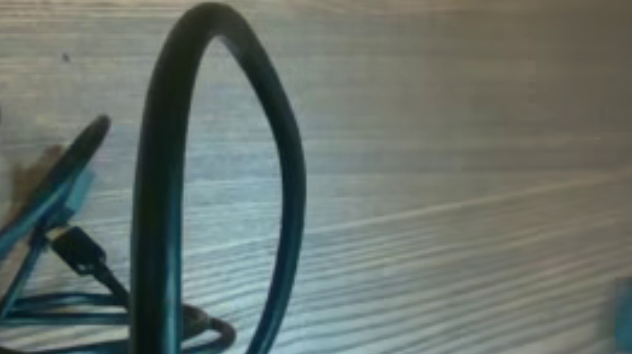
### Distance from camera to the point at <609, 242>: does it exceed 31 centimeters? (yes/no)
yes

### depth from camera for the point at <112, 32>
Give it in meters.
0.371

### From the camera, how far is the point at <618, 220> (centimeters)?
64.0

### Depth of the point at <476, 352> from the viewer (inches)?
21.1

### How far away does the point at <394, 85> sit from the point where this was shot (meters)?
0.492

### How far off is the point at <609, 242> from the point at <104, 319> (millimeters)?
416

